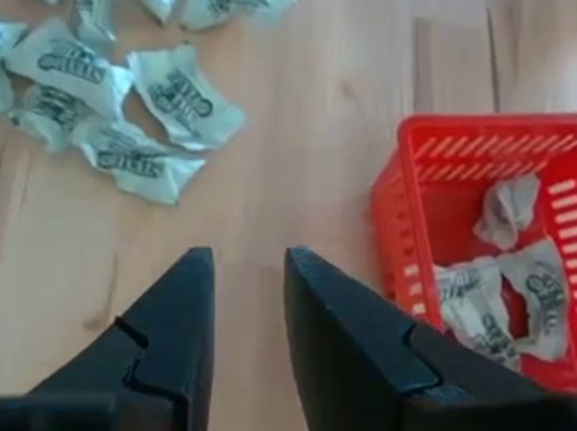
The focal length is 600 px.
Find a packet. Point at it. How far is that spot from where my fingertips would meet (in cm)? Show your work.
Where the fingertips would meet: at (264, 281), depth ≈ 10.9 cm
Packet: at (192, 108), depth ≈ 25.9 cm
Forward = object depth - fingertip depth = 25.9 - 10.9 = 15.0 cm
Right of the fingertips ≈ -1.7 cm
Down from the fingertips ≈ -5.0 cm
Straight-line distance = sqrt(forward^2 + right^2 + down^2) = sqrt(15.0^2 + (-1.7)^2 + (-5.0)^2) = 15.9 cm
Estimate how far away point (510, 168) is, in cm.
26.2
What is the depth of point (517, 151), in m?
0.25
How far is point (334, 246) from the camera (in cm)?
25.9
